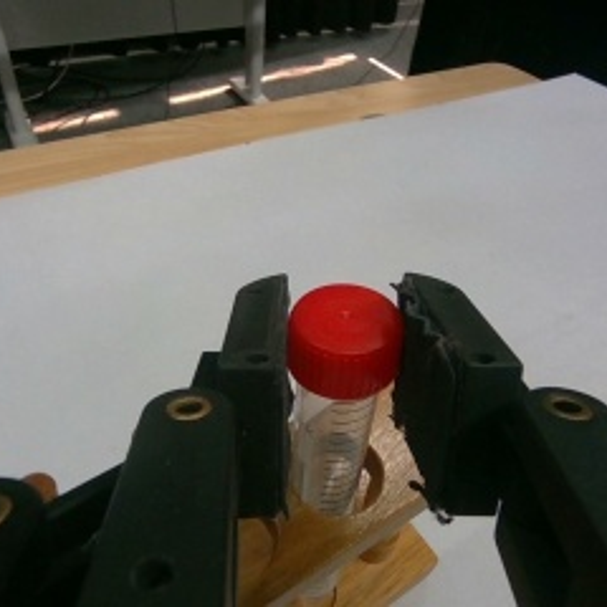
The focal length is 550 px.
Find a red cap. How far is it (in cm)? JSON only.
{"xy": [342, 352], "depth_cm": 8.5}
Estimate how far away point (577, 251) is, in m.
0.354
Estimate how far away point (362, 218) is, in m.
0.360
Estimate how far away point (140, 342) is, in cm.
26.9
